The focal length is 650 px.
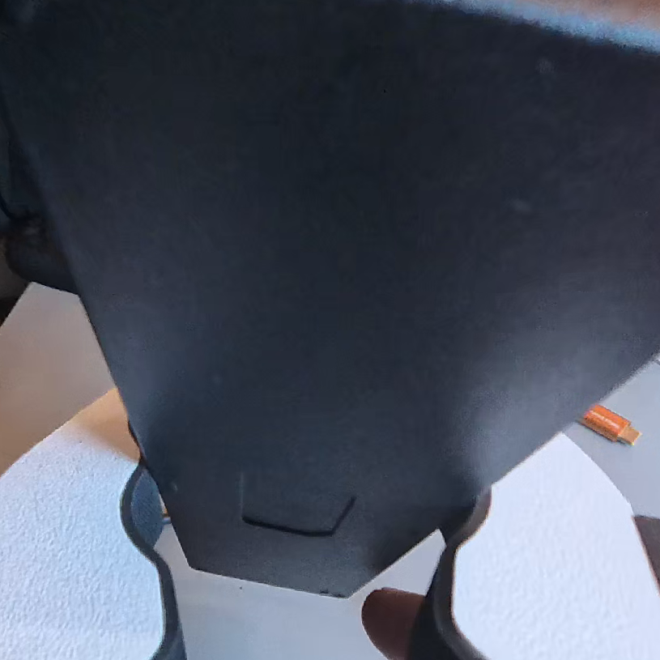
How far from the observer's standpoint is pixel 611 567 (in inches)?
3.17

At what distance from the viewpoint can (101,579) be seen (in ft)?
0.25

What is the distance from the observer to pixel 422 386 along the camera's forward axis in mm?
67

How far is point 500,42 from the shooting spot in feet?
0.12

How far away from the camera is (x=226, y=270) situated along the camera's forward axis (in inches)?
2.20

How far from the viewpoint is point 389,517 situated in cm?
9.8

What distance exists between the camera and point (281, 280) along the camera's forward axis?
0.06 meters

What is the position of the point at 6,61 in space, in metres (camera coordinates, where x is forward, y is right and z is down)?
(0.042, -0.020, -0.016)

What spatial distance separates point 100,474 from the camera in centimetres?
9.5

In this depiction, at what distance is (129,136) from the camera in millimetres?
46
